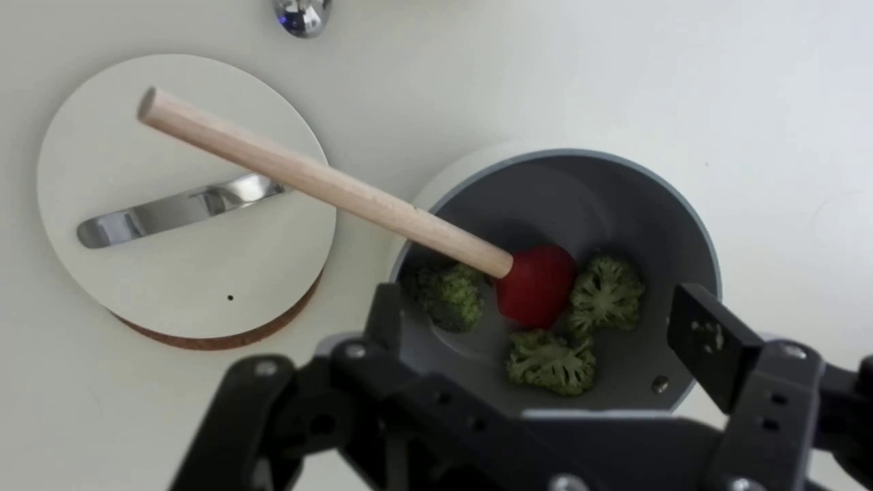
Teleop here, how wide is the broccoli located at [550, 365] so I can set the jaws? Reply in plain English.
To fit around the broccoli located at [550, 365], the fingers should spread 0.04 m.

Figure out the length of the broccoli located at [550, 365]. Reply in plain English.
In the real world, the longest dimension of the broccoli located at [550, 365] is about 0.07 m.

